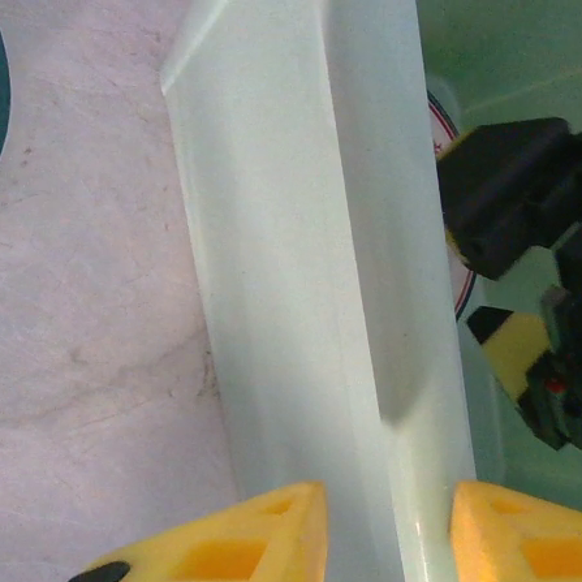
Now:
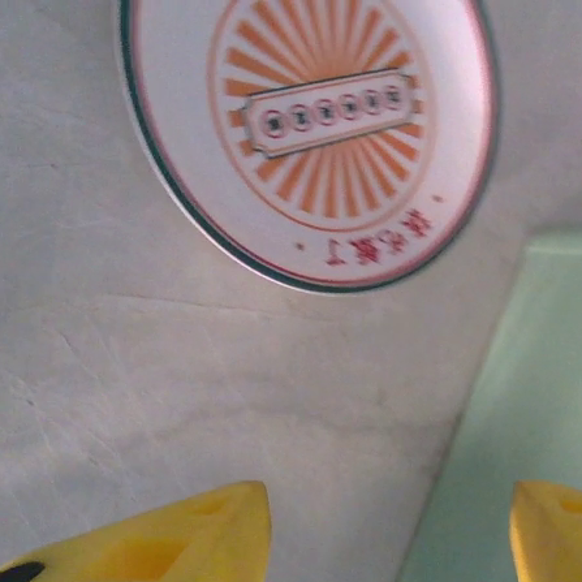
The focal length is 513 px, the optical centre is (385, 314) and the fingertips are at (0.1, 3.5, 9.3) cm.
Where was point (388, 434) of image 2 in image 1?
[120, 386]
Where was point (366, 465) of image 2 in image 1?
[112, 430]
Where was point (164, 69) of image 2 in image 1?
out of view
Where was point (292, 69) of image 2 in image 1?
out of view
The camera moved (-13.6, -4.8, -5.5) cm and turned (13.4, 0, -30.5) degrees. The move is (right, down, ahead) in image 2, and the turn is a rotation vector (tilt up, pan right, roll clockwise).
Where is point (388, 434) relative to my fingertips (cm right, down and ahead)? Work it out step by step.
Match in image 1: (120, 386)
Lens distortion: small
Corrected for the turn = (120, 386) rotated by (-13.4, 0, 30.5) degrees = (81, 355)
Shift in x = 81 - 388 = -307 px
Pixels from centre = 81 - 385 = -304 px
Depth = (focal length * move right - pixels from centre * move ahead) / shift = (513 * (-13.6) - (-304) * (-5.5)) / (-307) = (-6976.8 - 1672) / (-307) = -8648.8 / (-307) = 28.2 cm
Right of the camera = (x - centre x) * depth / focal length = (388 - 385) * 28.2 / 513 = 0.2 cm
Down from the camera = (y - centre y) * depth / focal length = (434 - 314) * 28.2 / 513 = 6.6 cm
Offset = (right, down, depth) - fingertips = (0.2, 6.6, 28.2) - (0.1, 3.5, 9.3) = (0.1, 3.1, 18.9) cm
Between the fingers? no
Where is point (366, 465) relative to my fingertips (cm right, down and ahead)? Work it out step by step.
Match in image 1: (112, 430)
Lens distortion: small
Corrected for the turn = (112, 430) rotated by (-13.4, 0, 30.5) degrees = (45, 390)
Shift in x = 45 - 366 = -321 px
Pixels from centre = 45 - 385 = -340 px
Depth = (focal length * move right - pixels from centre * move ahead) / shift = (513 * (-13.6) - (-340) * (-5.5)) / (-321) = (-6976.8 - 1870) / (-321) = -8846.8 / (-321) = 27.6 cm
Right of the camera = (x - centre x) * depth / focal length = (366 - 385) * 27.6 / 513 = -1.0 cm
Down from the camera = (y - centre y) * depth / focal length = (465 - 314) * 27.6 / 513 = 8.1 cm
Offset = (right, down, depth) - fingertips = (-1.0, 8.1, 27.6) - (0.1, 3.5, 9.3) = (-1.1, 4.6, 18.3) cm
Between the fingers? no
